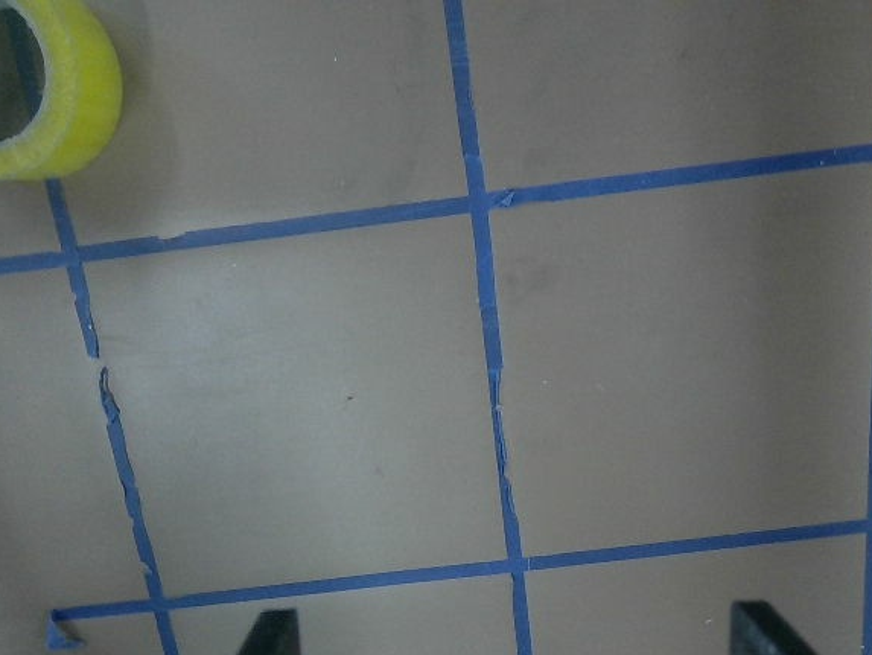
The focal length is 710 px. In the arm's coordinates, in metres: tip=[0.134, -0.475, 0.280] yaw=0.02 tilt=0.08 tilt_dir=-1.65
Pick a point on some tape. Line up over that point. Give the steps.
Tape: pixel (75, 122)
Where the gripper would land: (481, 370)
Error right in the image ≈ -0.207 m
Error up in the image ≈ 0.147 m
Image right, in the arm's axes = (cos(yaw), sin(yaw)) = (cos(0.02), sin(0.02)) = (1.000, 0.020)
Image up, in the arm's axes = (-sin(yaw), cos(yaw)) = (-0.020, 1.000)
Move = error right × image right + error up × image up = -0.207 × (1.000, 0.020) + 0.147 × (-0.020, 1.000) = (-0.210, 0.143) m
Goal = tip + move = (0.134, -0.475) + (-0.210, 0.143) = (-0.076, -0.332) m
Length of the move = √((-0.210)² + 0.143²) = 0.254 m
Lined up before moving (within 0.02 m)? 0.254 ≥ 0.02, so no
